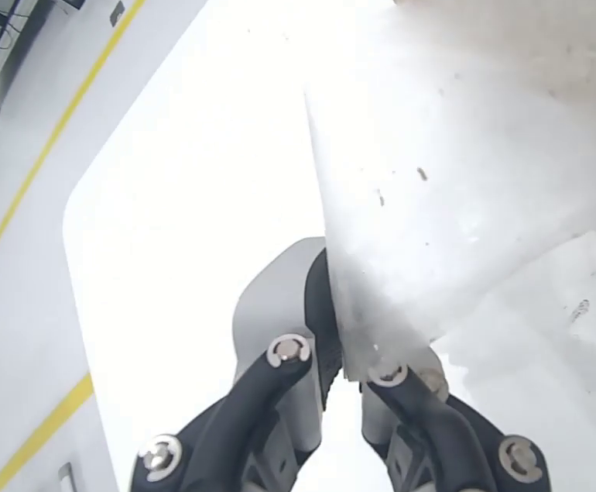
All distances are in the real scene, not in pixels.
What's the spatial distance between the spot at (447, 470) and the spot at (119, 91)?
about 2.060m
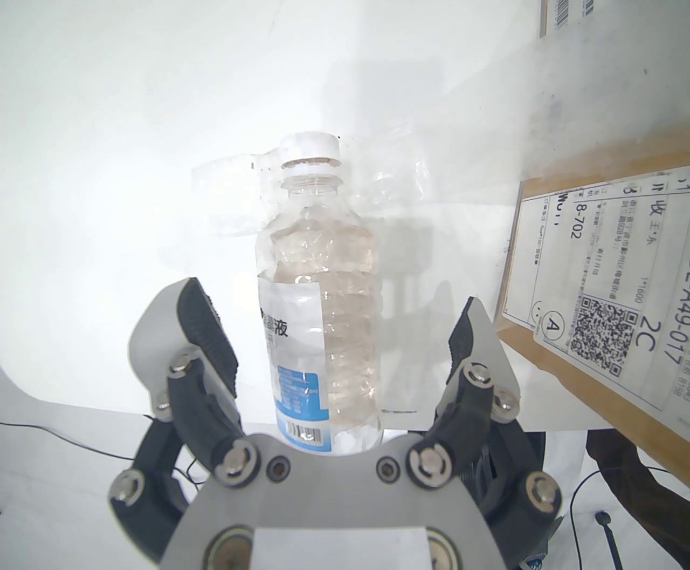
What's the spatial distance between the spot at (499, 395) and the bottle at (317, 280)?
about 0.079m
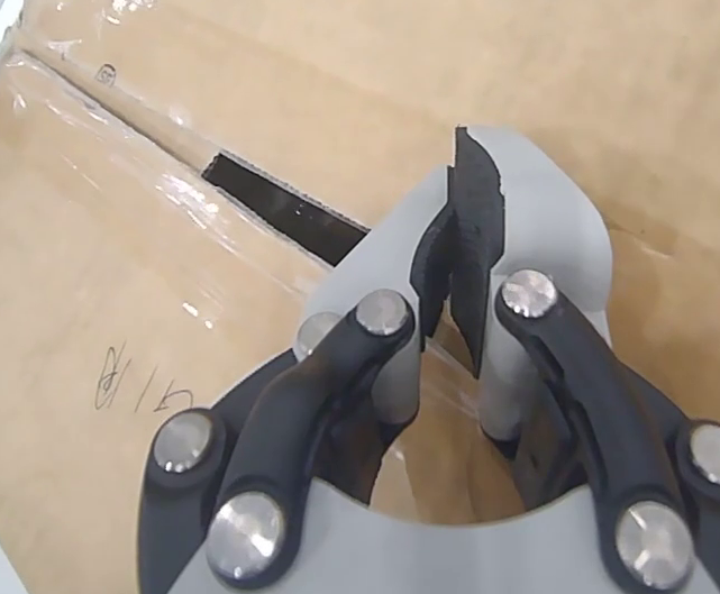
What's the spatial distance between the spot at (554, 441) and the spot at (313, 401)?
about 0.035m
